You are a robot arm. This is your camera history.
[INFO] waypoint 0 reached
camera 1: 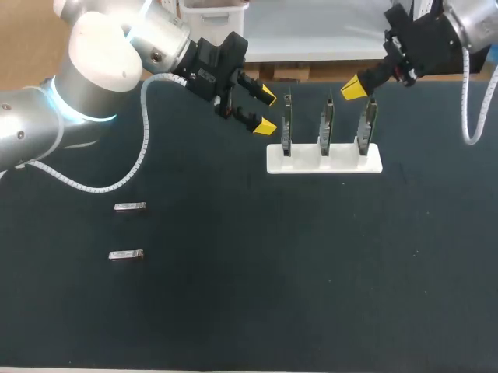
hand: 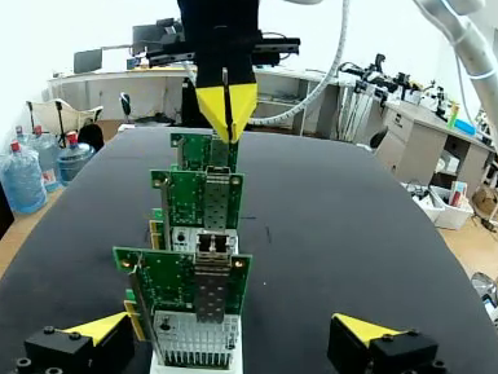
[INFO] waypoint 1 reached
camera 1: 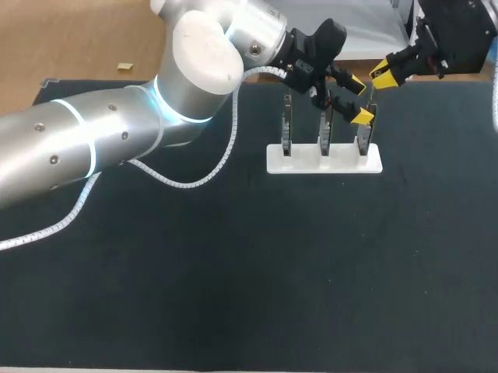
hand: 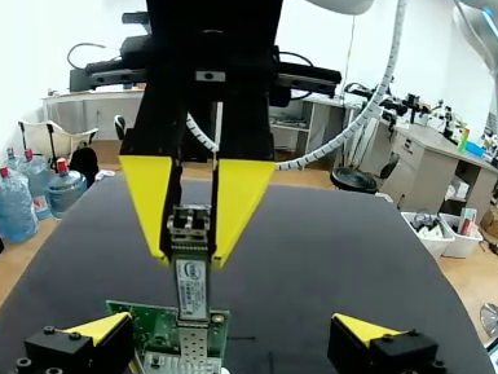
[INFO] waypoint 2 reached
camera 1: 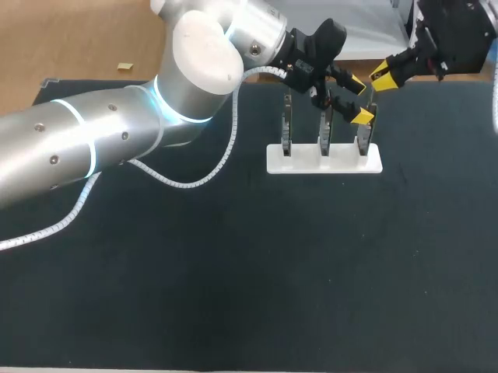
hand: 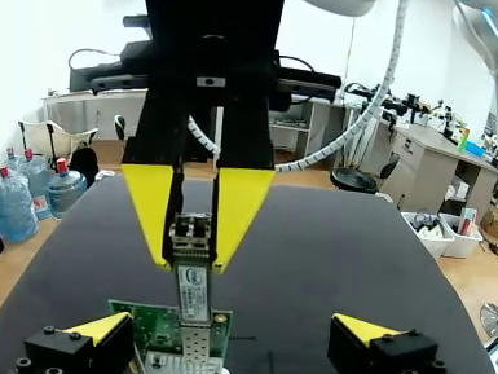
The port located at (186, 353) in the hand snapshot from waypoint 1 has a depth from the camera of 13.7cm.
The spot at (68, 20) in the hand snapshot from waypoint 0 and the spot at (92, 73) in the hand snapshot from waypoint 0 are 92.0cm apart.
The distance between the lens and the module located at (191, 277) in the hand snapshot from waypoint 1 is 11.2cm.
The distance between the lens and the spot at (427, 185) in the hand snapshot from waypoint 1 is 166.5cm.
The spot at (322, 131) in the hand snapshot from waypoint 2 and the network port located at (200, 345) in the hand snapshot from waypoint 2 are 281.4cm apart.
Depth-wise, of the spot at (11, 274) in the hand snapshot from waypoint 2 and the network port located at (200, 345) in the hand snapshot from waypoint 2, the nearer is the network port located at (200, 345) in the hand snapshot from waypoint 2.
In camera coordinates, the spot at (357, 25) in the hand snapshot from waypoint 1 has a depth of 240.0cm.
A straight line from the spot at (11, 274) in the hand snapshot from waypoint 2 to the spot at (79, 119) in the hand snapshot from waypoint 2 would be 220.6cm long.
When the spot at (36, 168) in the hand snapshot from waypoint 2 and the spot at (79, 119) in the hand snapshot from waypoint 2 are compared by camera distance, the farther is the spot at (79, 119) in the hand snapshot from waypoint 2.
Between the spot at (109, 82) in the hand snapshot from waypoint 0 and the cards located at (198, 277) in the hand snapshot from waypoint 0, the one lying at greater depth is the spot at (109, 82) in the hand snapshot from waypoint 0.
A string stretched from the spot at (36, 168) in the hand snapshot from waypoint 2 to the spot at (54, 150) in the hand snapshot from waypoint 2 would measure 21.2cm.
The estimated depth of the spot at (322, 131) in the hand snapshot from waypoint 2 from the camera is 274.4cm.
